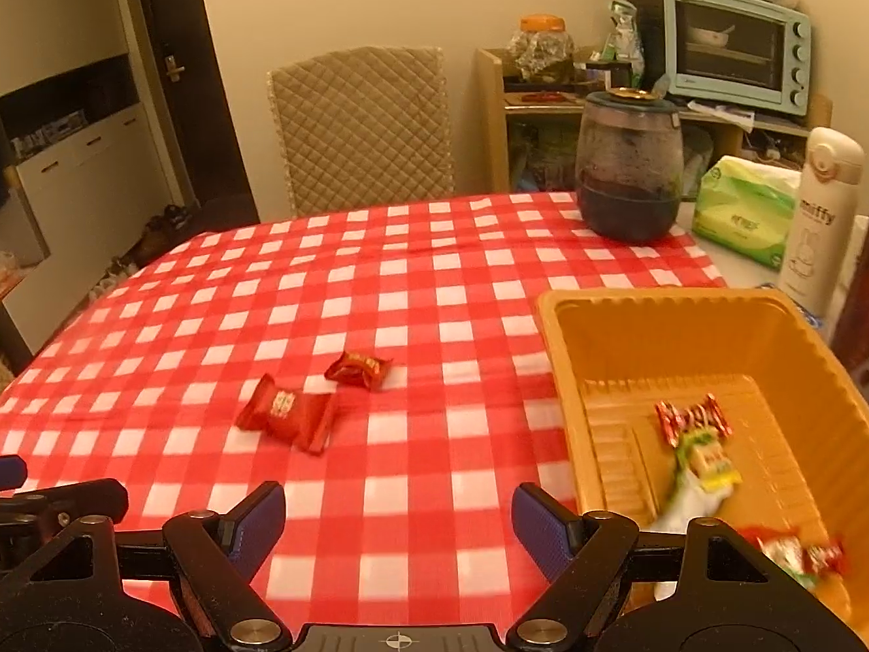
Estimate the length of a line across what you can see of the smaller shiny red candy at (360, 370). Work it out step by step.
Real span ≈ 4.3 cm
Endpoints: (332, 364), (386, 376)
Span in pixels = sqrt((386 - 332)^2 + (376 - 364)^2) = 55 px
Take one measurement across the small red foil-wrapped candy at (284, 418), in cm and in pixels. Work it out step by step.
Real span ≈ 3.6 cm
Endpoints: (278, 438), (294, 391)
Span in pixels = sqrt((294 - 278)^2 + (438 - 391)^2) = 50 px
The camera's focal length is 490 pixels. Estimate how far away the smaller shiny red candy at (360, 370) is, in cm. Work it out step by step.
Depth = focal length * real span / span in pixels = 490 * 4.3 / 55 = 38.3 cm
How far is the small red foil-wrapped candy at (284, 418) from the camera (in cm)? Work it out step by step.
Depth = focal length * real span / span in pixels = 490 * 3.6 / 50 = 35.3 cm
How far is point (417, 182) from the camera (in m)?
1.15
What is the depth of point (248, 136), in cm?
130.4
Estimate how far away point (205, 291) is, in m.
0.53
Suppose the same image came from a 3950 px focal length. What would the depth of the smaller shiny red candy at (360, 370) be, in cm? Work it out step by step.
Depth = focal length * real span / span in pixels = 3950 * 4.3 / 55 = 308.8 cm
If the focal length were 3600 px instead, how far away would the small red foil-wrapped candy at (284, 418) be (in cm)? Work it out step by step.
Depth = focal length * real span / span in pixels = 3600 * 3.6 / 50 = 259.2 cm
